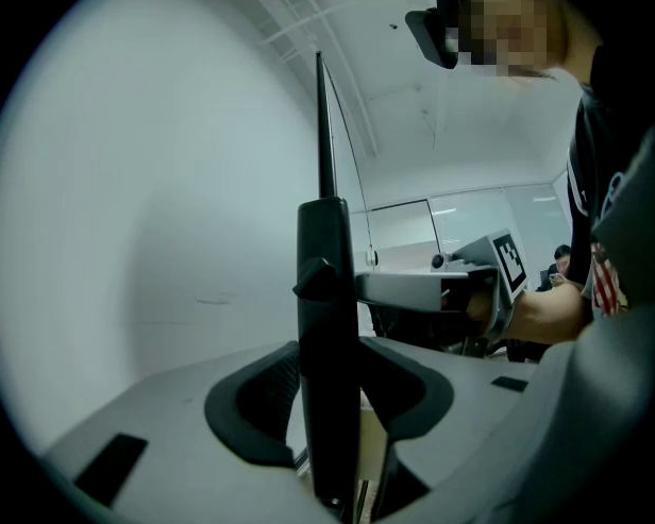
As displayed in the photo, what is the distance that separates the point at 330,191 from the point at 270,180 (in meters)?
0.726

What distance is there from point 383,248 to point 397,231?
317 millimetres

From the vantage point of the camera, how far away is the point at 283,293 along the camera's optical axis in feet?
2.185

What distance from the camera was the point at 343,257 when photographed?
0.327ft

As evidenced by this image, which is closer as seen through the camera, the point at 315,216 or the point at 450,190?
the point at 315,216

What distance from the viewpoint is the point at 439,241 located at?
68.14 inches

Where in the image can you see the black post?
(328, 267)

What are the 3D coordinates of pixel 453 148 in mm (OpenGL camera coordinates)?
(1914, 1740, -1739)

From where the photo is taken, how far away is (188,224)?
371mm

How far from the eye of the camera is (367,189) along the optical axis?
7.251ft

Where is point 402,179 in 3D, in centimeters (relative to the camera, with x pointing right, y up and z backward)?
(107.8, 120.0, -203.0)

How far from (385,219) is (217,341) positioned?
232.4 cm

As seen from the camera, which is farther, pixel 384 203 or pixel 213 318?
pixel 384 203

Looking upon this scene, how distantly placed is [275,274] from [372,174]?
228.0cm

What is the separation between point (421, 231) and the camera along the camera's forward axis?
1.998 meters

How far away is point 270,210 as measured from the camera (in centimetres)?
67.8

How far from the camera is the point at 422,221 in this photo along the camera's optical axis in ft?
6.475

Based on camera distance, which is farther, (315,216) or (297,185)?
(297,185)
